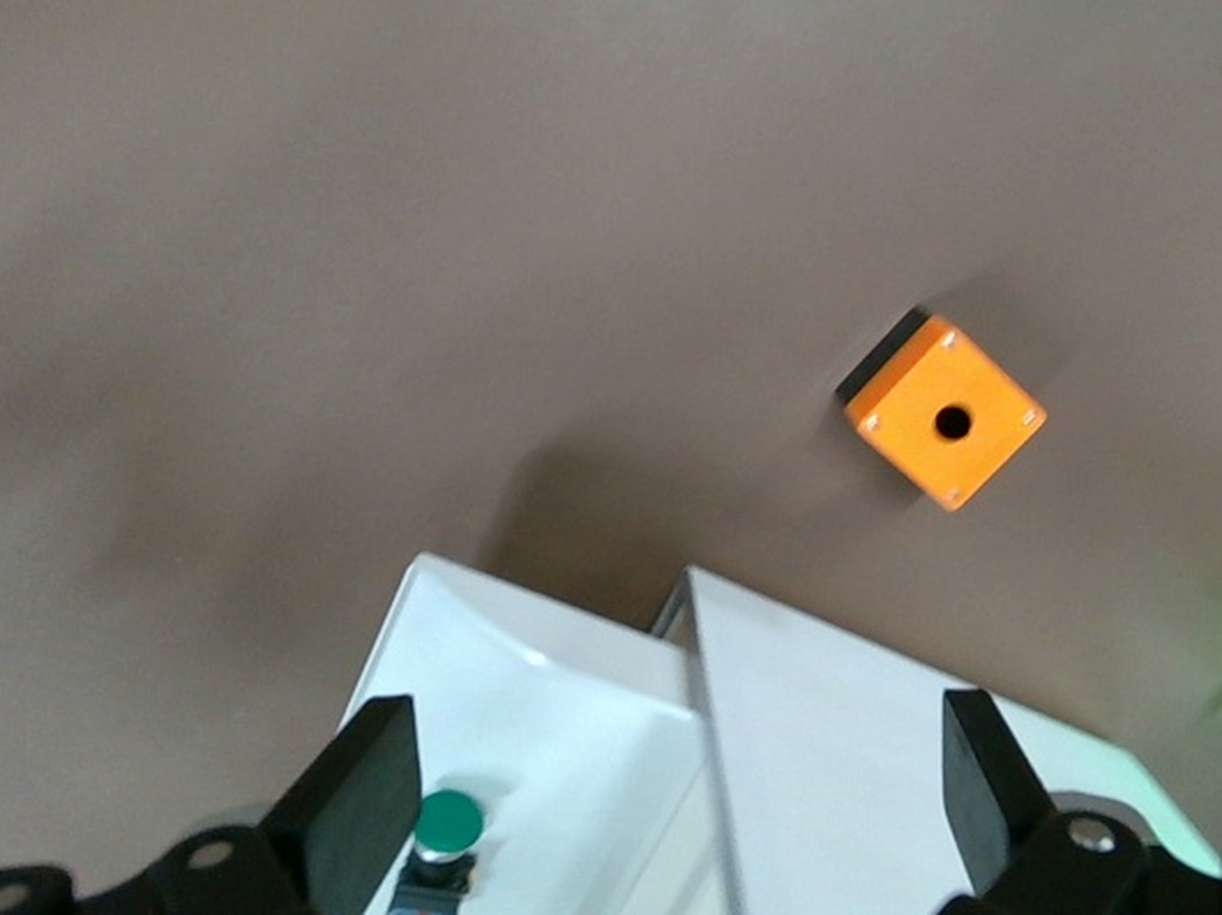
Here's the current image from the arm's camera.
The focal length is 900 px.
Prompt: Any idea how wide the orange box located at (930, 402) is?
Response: The estimated width of the orange box located at (930, 402) is 9.8 centimetres.

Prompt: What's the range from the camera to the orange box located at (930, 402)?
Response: From where the picture was taken, the orange box located at (930, 402) is about 47.0 centimetres away.

